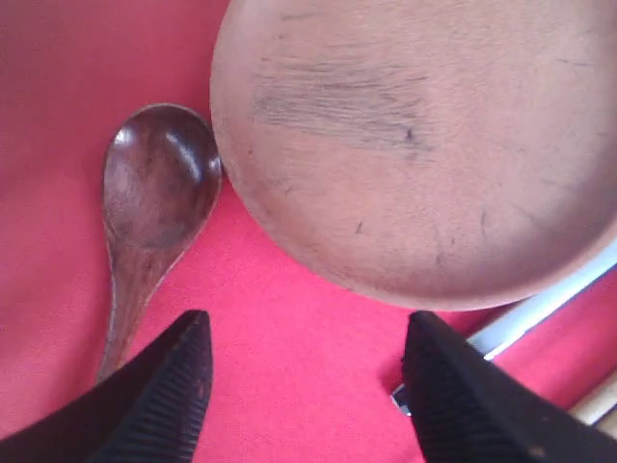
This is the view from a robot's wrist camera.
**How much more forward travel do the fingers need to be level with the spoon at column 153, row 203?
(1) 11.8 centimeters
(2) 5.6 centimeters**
2

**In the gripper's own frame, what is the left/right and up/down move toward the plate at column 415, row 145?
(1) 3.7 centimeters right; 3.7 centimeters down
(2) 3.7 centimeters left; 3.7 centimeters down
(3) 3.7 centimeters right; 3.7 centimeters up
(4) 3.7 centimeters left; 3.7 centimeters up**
3

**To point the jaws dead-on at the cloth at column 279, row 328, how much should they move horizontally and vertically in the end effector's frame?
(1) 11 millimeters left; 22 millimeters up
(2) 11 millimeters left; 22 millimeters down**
2

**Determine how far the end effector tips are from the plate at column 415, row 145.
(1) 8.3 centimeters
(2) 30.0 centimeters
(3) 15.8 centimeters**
1

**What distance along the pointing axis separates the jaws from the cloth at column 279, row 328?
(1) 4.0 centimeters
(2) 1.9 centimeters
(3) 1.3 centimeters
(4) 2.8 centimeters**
1

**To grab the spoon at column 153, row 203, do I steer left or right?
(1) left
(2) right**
1

